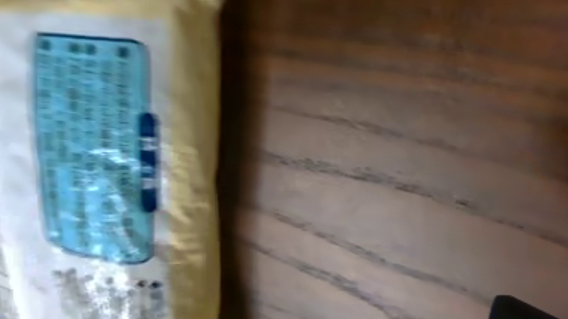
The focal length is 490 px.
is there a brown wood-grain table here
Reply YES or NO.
YES
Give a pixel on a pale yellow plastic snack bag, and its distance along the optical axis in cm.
[94, 191], 12 cm
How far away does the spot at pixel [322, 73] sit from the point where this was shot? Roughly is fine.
13 cm
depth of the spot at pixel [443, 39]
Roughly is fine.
12 cm
